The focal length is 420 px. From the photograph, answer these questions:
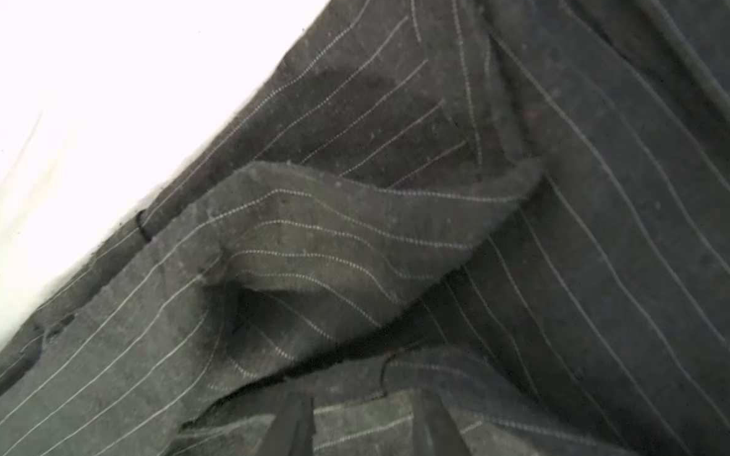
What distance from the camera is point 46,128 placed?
0.671ft

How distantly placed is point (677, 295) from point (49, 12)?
27.1cm

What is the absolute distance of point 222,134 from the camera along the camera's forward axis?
0.161 m

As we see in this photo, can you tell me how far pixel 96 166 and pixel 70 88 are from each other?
39mm

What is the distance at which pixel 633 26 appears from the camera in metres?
0.104

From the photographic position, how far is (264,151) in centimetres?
15.4

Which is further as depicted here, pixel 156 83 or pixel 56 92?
pixel 56 92

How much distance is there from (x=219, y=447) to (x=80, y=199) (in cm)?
12.9

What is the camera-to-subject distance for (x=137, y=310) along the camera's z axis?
0.146 meters

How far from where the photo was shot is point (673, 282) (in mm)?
110

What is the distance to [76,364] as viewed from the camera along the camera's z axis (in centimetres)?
16.6

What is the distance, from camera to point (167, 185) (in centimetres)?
18.0

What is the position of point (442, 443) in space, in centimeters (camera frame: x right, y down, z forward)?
(1.4, 3.5, 8.0)

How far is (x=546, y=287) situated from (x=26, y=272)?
0.261 meters

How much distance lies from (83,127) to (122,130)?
2.7cm

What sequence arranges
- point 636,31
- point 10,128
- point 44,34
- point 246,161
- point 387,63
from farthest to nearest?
point 10,128
point 44,34
point 246,161
point 387,63
point 636,31

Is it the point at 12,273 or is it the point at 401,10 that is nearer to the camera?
the point at 401,10

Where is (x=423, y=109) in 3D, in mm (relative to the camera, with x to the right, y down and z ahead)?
(18, -36, 129)

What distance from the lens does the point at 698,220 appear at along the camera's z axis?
0.107 metres

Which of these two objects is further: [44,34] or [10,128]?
[10,128]

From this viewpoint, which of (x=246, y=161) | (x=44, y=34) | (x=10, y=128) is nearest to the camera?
(x=246, y=161)

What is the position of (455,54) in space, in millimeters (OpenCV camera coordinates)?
(26, -48, 117)
